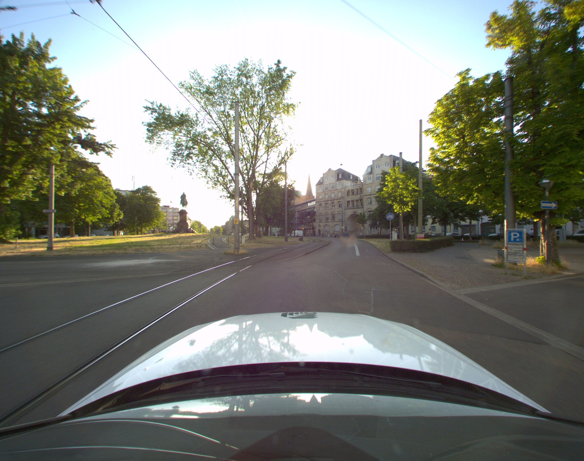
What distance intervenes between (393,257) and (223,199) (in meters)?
29.7

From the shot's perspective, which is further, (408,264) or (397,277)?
(408,264)

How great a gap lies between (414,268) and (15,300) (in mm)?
12168

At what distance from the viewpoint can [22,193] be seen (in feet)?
65.4

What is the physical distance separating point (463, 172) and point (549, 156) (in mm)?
3067

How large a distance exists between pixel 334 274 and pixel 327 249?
13.6 m

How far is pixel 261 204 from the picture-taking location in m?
35.2

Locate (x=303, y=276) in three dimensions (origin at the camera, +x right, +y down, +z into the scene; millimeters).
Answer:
(279, 1663, 7806)

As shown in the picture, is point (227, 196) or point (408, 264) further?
point (227, 196)

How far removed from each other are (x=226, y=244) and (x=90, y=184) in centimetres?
3241

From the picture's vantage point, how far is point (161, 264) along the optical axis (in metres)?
10.9

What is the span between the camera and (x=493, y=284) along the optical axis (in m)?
6.75

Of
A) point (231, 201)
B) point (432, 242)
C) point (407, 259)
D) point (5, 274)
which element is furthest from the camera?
point (231, 201)

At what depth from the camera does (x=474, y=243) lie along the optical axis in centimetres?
2436

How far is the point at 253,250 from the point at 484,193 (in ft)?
55.2

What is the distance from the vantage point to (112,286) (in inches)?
253

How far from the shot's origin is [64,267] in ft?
32.4

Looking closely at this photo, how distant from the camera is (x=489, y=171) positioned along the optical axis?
10334 millimetres

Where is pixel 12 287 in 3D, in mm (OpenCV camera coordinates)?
(-8486, 1714, 6527)

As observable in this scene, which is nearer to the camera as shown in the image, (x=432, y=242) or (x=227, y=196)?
(x=432, y=242)

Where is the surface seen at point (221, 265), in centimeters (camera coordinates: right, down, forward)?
(-372, 177, 1088)

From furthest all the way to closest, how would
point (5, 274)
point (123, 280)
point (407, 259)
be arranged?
point (407, 259), point (5, 274), point (123, 280)

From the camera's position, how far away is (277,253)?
1735cm
